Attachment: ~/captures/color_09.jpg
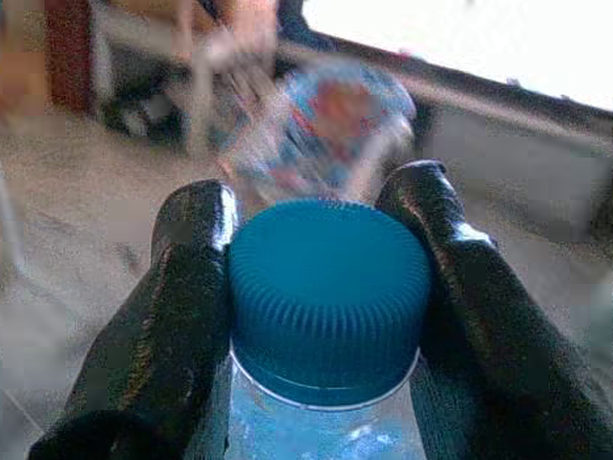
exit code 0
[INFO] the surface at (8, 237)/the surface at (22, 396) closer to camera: The surface at (22, 396).
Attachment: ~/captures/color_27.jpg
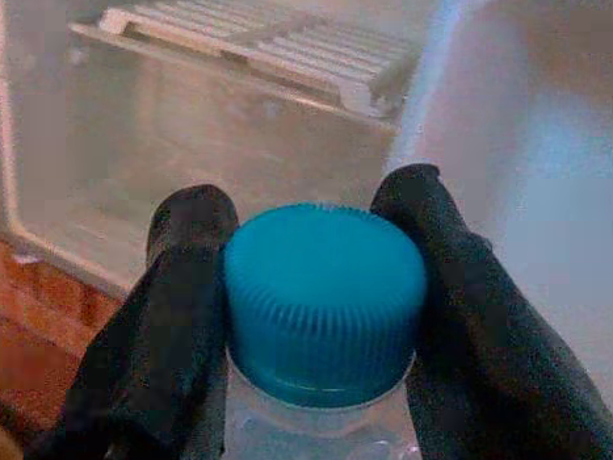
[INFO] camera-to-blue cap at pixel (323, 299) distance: 7cm.
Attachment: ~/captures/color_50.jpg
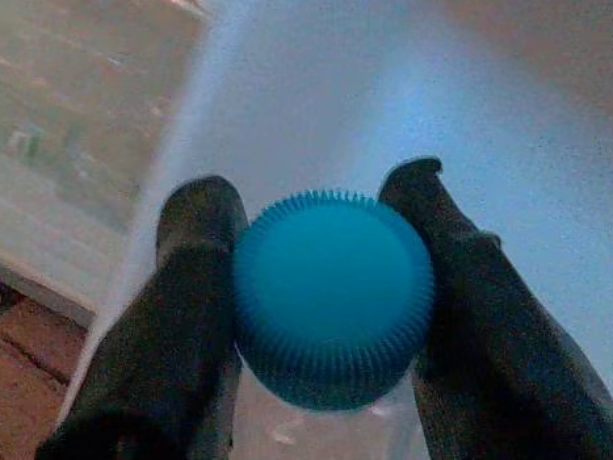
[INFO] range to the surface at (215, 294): 7cm.
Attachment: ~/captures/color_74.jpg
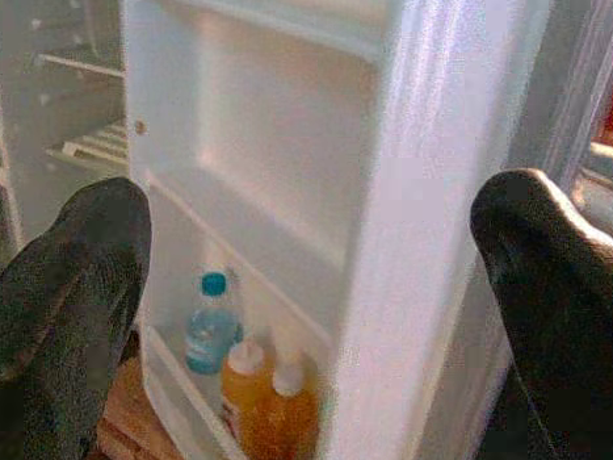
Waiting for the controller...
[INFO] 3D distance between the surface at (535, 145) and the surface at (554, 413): 21cm.
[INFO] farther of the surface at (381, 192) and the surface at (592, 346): The surface at (381, 192).
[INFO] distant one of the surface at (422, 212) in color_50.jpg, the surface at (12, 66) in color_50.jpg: The surface at (12, 66) in color_50.jpg.
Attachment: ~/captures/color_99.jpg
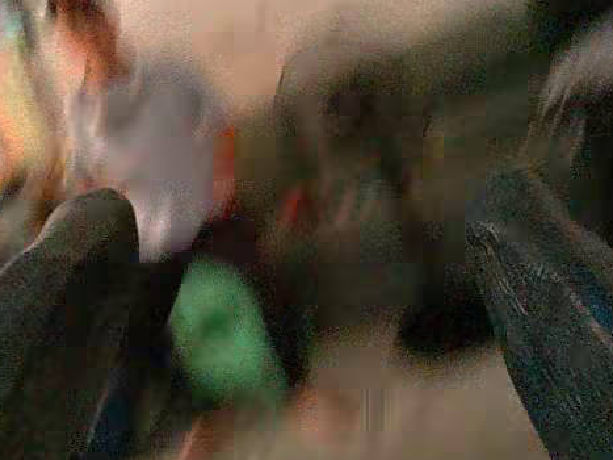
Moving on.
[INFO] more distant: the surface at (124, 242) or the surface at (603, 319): The surface at (124, 242).
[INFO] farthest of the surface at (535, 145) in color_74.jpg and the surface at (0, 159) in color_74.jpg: The surface at (0, 159) in color_74.jpg.
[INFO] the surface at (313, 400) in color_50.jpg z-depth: 7cm.
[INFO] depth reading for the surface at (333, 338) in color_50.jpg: 7cm.
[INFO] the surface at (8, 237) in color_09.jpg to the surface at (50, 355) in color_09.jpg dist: 30cm.
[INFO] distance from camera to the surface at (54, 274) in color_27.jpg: 60cm.
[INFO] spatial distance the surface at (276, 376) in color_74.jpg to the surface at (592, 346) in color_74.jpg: 47cm.
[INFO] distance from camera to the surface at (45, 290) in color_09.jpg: 110cm.
